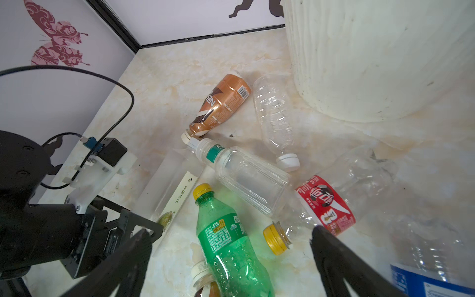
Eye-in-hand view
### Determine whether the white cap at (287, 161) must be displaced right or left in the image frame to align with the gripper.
Left.

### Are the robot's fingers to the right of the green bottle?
No.

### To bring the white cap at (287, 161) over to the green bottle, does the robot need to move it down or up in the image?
Down.

